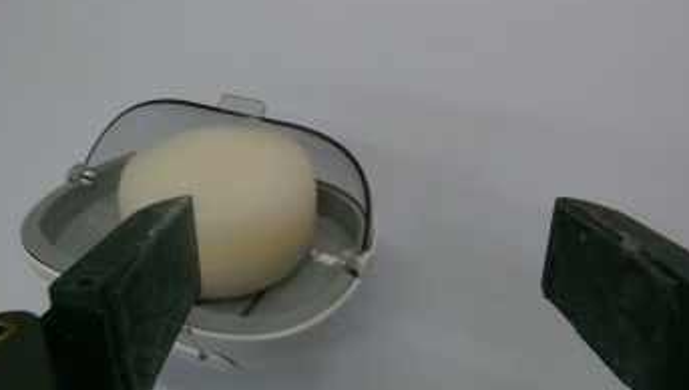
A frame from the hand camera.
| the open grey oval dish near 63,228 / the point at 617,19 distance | 28.6 cm |
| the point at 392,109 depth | 22.9 cm |
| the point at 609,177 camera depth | 19.1 cm |
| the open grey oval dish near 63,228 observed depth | 16.7 cm |
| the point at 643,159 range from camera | 19.3 cm |
